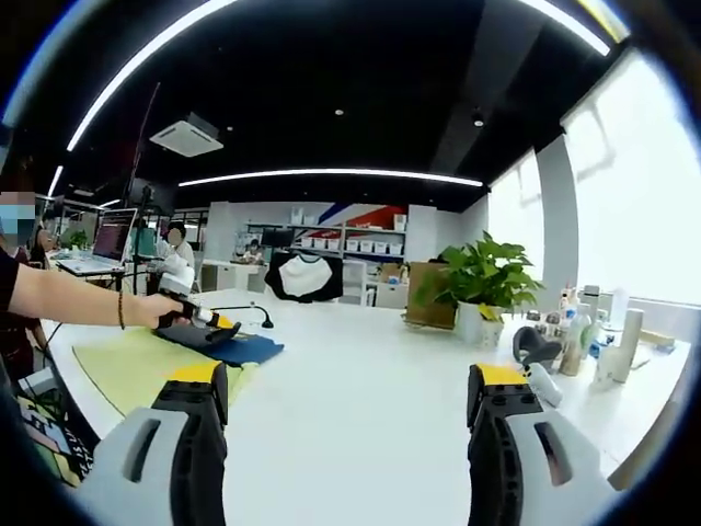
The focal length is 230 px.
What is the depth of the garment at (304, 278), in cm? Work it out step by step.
Real span ≈ 46.2 cm
Edges: (266, 274), (342, 282)
Apparent span = √((342 − 266)² + (282 − 274)²) = 76 px
Distance = focal length × real span ÷ apparent span = 230 × 46.2 ÷ 76 = 139.8 cm
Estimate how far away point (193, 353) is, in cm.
38.1
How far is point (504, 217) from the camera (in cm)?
315.5
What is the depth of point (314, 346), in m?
0.56
